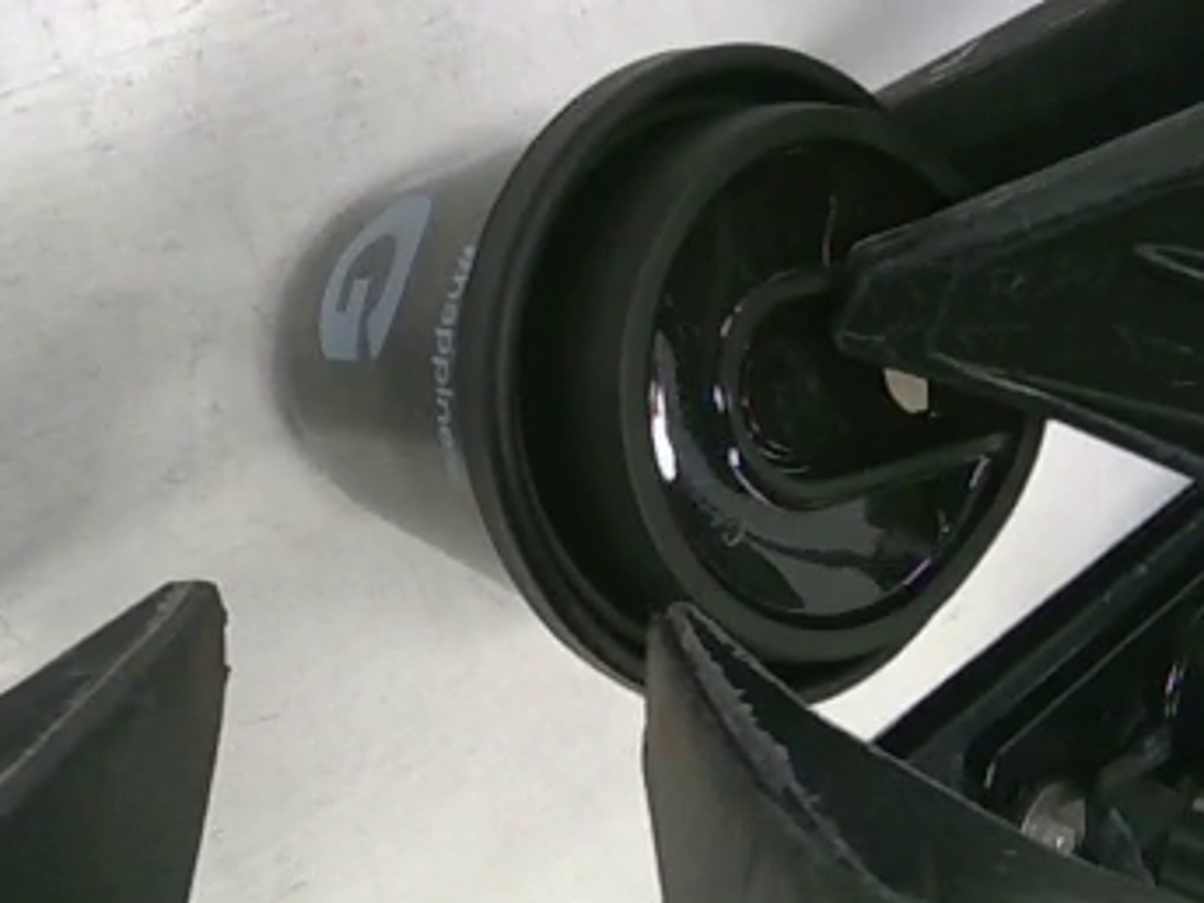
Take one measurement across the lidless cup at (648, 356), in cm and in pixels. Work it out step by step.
True size ≈ 8.1 cm
Edge pixels: (536, 138), (823, 695)
Apparent size = √((823 − 536)² + (695 − 138)²) = 627 px
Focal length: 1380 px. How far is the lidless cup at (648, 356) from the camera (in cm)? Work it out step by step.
Distance = focal length × true size / apparent size = 1380 × 8.1 / 627 = 17.8 cm
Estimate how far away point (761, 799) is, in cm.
9.1
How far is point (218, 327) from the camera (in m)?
0.244
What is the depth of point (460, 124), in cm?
26.5
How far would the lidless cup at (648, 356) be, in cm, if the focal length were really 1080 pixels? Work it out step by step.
Distance = focal length × true size / apparent size = 1080 × 8.1 / 627 = 14.0 cm
